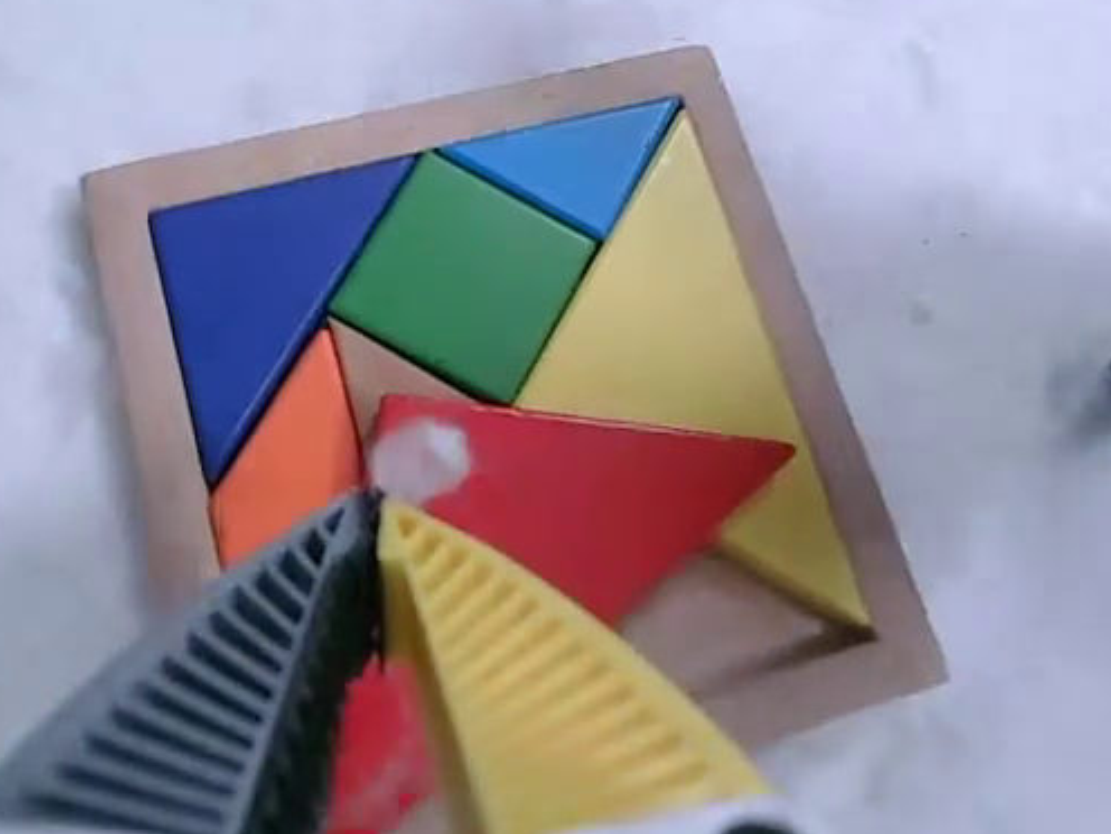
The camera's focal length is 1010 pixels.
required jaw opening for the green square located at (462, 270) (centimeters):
3.6
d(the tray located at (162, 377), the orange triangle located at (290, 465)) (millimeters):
27
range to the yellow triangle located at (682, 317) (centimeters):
18.3
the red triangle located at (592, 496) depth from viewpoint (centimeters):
16.9
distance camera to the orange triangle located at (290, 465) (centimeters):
16.9
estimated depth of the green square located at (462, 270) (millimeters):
180
